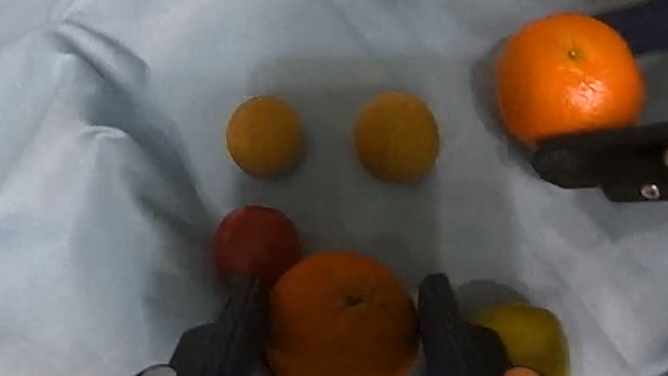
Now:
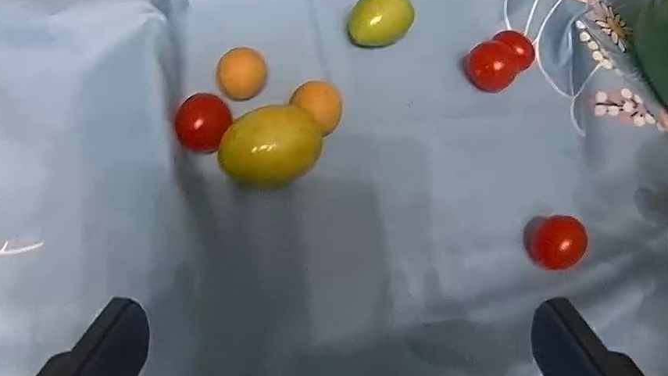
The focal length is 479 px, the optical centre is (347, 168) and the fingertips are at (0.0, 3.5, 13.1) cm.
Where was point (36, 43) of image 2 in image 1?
[0, 245]
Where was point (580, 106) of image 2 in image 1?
out of view
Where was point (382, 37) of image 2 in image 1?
out of view
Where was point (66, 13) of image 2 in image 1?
[5, 193]
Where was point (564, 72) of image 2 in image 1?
out of view
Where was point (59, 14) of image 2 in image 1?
out of view
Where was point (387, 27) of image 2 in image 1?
out of view
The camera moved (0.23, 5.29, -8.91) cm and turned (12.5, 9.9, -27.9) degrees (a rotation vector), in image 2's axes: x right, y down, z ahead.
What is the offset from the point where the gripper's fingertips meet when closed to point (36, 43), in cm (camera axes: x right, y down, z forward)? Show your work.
In image 1: (0, 245)
Lens distortion: large, but it has little effect on this depth
With the camera's turn undone = (0, 245) rotated by (-12.5, -9.9, 27.9) degrees = (-175, 143)
Parallax in x = -175 - 36 = -211 px
Pixels from centre = -175 - 347 = -522 px
Depth = (focal length · move right - pixels from centre · move ahead) / parallax = (479 · 0.23 - (-522) · (-8.91)) / (-211) = (110.17 - 4651.02) / (-211) = -4540.85 / (-211) = 21.5 cm
Right of the camera ≈ -17.0 cm
Down from the camera ≈ -6.8 cm
From the fingertips = (right, down, depth) - fingertips = (-17.0, -6.8, 21.5) - (0.0, 3.5, 13.1) = (-17.0, -10.3, 8.4) cm
Between the fingers? no
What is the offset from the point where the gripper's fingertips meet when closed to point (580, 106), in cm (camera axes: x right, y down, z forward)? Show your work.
In image 1: out of view, so can't triangulate
Depth ≈ 28.3 cm
Right of the camera ≈ 15.1 cm
Down from the camera ≈ -4.0 cm
From the fingertips = (right, down, depth) - fingertips = (15.1, -4.0, 28.3) - (0.0, 3.5, 13.1) = (15.1, -7.5, 15.2) cm
Between the fingers? no
